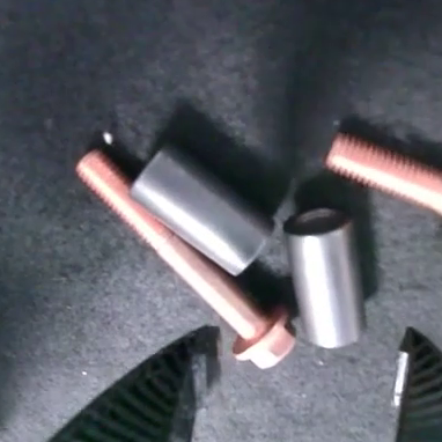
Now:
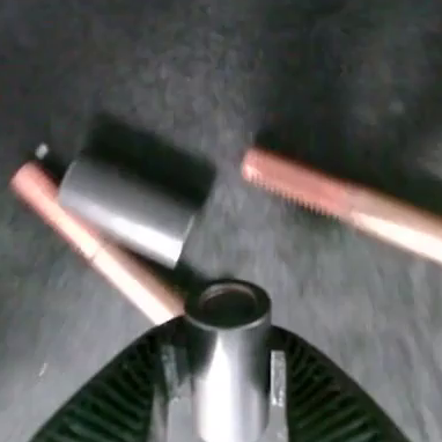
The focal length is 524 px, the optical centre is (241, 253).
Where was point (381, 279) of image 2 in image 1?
out of view
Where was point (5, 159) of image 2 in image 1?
[63, 147]
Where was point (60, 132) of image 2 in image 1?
[127, 119]
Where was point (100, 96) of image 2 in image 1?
[174, 80]
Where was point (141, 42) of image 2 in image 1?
[227, 20]
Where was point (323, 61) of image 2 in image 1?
[425, 44]
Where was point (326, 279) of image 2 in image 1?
[402, 278]
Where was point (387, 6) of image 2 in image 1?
out of view
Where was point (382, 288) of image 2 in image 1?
out of view
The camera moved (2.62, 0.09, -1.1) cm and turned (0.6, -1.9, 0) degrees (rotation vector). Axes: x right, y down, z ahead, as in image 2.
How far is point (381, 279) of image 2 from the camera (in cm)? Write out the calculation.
Same point in image 1: out of view, so can't triangulate
Depth ≈ 16.4 cm
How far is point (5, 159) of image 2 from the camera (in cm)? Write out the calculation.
Same point in image 1: (63, 147)
Lens distortion: small
Without the rotation = (63, 147) rotated by (-0.6, 1.9, 0) degrees = (83, 154)
Parallax in x = 83 − 5 = 78 px
Pixels from centre = 83 − 241 = -158 px
Depth = (focal length × move right − pixels from centre × move ahead) ÷ parallax = (524 × 2.62 − (-158) × (-1.1)) ÷ 78 = (1372.88 − 173.8) ÷ 78 = 1199.08 ÷ 78 = 15.4 cm
